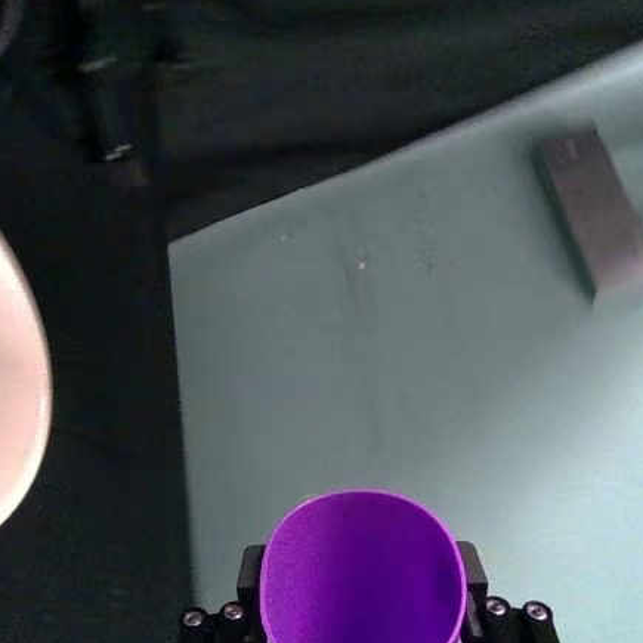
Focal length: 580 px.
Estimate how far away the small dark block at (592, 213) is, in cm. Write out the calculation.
True span ≈ 9.4 cm
Opposite edges: (561, 227), (628, 198)
Apparent span = √((628 - 561)² + (227 - 198)²) = 73 px
Distance = focal length × true span / apparent span = 580 × 9.4 / 73 = 74.7 cm
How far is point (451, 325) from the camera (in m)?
0.81
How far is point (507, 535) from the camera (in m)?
0.70
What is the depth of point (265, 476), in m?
0.80
